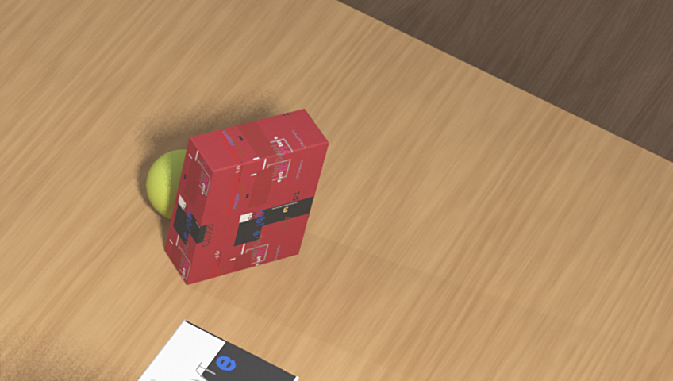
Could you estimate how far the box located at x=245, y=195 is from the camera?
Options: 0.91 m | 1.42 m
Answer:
1.42 m
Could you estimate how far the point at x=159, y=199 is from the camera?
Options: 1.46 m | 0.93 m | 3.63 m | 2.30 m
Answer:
1.46 m
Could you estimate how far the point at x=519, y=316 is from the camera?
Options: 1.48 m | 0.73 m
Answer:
1.48 m
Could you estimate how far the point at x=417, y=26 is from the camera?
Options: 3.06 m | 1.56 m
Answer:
3.06 m
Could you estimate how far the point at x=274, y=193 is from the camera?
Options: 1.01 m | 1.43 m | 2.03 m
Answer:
1.43 m
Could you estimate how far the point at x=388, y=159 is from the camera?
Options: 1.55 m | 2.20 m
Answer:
1.55 m
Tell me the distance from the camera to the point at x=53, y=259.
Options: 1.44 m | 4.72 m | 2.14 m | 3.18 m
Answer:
1.44 m
